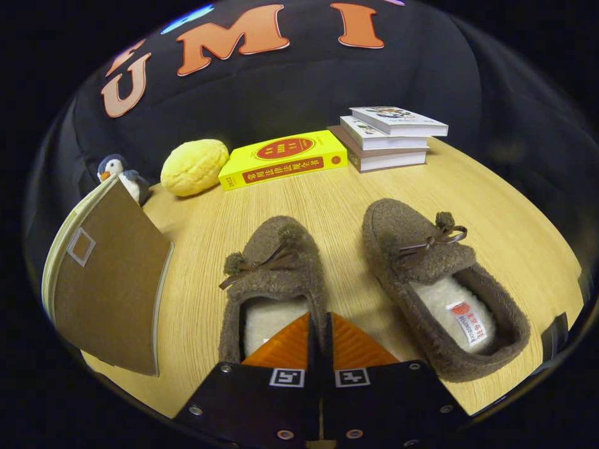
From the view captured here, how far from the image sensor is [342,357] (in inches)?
3.16

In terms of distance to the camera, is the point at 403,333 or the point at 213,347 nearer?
the point at 403,333

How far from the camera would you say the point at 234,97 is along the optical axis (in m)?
0.493

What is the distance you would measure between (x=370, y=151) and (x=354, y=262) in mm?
254

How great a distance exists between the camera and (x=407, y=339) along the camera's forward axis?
0.454 ft

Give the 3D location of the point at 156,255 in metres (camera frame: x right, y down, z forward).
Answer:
(-0.219, 0.050, 0.253)

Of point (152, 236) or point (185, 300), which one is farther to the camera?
point (152, 236)

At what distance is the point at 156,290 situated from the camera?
22.3 centimetres

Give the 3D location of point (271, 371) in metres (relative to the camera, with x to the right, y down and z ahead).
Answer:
(-0.014, 0.069, 0.063)

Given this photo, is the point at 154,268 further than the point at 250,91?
No

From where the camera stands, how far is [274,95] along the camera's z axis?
504 mm

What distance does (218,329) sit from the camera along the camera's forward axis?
0.184m

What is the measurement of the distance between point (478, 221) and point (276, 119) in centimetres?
61.5

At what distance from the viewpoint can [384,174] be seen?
1.129 feet

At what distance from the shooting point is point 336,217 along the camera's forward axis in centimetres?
28.2

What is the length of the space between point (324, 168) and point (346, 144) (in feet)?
0.261

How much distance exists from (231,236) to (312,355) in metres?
0.247
